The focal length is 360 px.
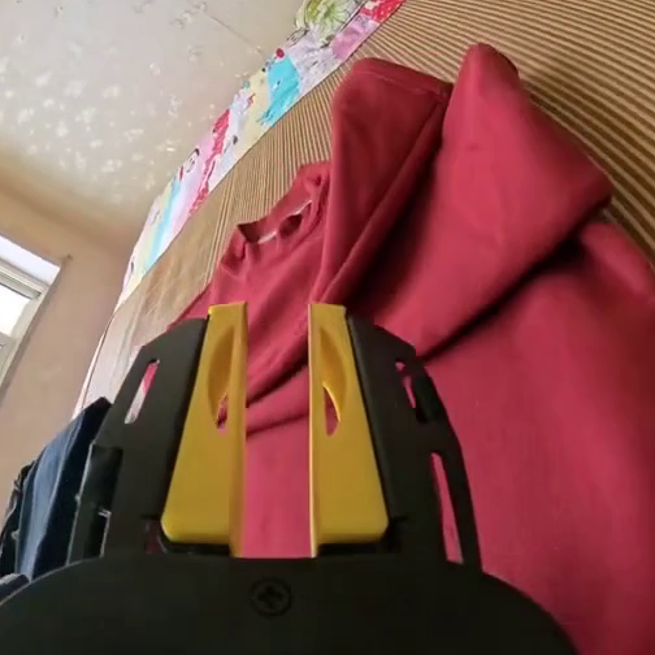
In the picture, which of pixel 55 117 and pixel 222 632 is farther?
pixel 55 117

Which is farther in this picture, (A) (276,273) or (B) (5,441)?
(B) (5,441)

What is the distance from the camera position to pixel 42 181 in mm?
1454

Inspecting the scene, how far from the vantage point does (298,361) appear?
266 millimetres

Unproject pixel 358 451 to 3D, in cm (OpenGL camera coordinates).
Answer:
(0.7, -2.6, -7.5)

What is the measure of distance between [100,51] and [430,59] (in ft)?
4.94

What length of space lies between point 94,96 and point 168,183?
567 millimetres

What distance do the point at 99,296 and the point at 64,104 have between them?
996 mm

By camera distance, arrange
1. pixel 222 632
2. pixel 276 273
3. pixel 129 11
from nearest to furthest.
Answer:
1. pixel 222 632
2. pixel 276 273
3. pixel 129 11

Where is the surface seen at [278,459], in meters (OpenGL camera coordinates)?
(-0.031, -0.090, -0.236)

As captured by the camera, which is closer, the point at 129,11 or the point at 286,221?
the point at 286,221

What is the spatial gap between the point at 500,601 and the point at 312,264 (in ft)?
0.97

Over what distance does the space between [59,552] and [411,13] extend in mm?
1036

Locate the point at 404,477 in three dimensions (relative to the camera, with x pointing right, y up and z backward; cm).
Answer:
(1.7, -3.1, -7.1)

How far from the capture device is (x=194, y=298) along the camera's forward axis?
56.7 cm

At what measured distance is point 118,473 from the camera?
0.204ft

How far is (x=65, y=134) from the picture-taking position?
1.30 m

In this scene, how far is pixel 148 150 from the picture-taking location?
1455 mm

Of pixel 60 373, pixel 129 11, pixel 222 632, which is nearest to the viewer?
pixel 222 632

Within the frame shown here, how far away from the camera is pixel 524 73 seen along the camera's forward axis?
0.25 m

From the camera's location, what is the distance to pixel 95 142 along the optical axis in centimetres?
137.0

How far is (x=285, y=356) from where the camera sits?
0.27 m

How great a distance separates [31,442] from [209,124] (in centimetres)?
160.5
